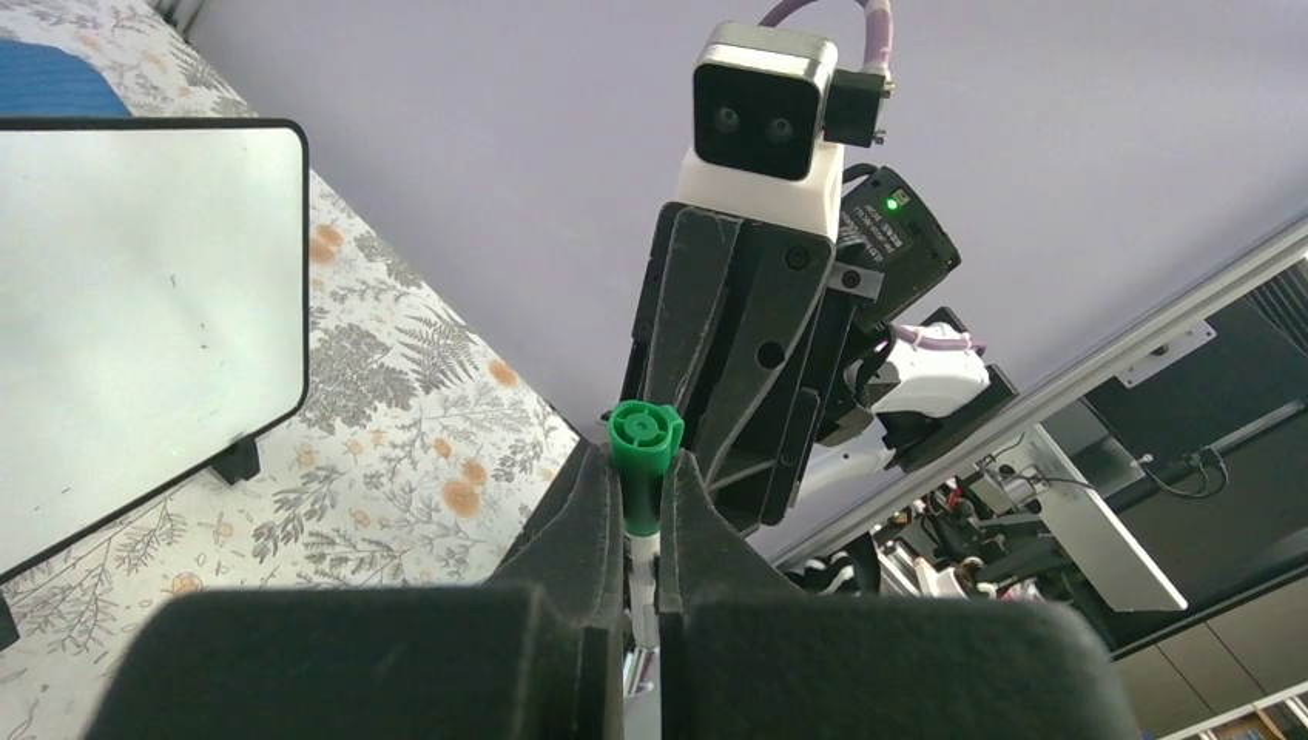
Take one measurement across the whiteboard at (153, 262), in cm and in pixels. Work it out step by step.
Physical size ≈ 20.4 cm
Endpoints: (153, 122), (153, 489)
Size in pixels = 489 − 122 = 367 px
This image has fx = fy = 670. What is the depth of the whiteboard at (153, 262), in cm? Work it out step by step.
Distance from the camera = focal length × physical size / size in pixels = 670 × 20.4 / 367 = 37.2 cm
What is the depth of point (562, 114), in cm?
76.9
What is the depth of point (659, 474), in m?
0.12
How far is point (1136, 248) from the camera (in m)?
0.71
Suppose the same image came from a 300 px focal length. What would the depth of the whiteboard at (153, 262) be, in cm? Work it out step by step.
Distance from the camera = focal length × physical size / size in pixels = 300 × 20.4 / 367 = 16.7 cm
